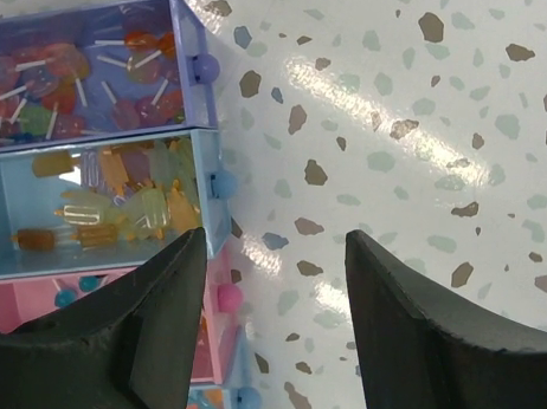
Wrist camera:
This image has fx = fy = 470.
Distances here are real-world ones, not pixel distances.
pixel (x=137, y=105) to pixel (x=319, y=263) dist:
0.17 m
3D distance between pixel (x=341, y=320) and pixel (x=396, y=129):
0.14 m
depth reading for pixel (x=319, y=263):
0.34 m
